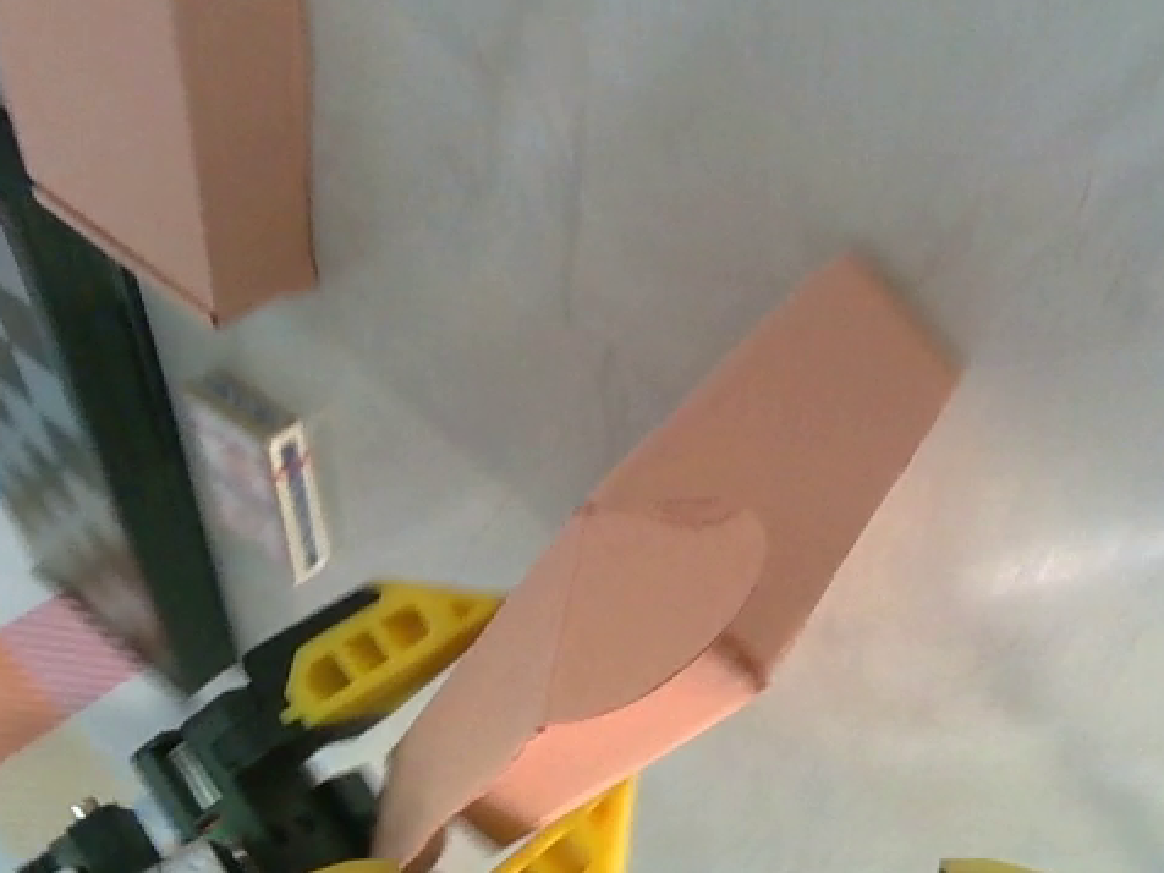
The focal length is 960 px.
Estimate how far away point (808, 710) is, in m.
0.317
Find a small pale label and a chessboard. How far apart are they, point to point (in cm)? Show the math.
Small pale label: at (267, 480), depth ≈ 42.6 cm
Chessboard: at (13, 350), depth ≈ 47.1 cm
Gap across the image ≈ 16.0 cm
Depth gap = 47.1 - 42.6 = 4.5 cm
Straight-line distance = √(gap across the image² + depth gap²) = √(16.0² + 4.5²) = 16.6 cm
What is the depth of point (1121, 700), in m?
0.240
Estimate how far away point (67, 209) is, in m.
0.347
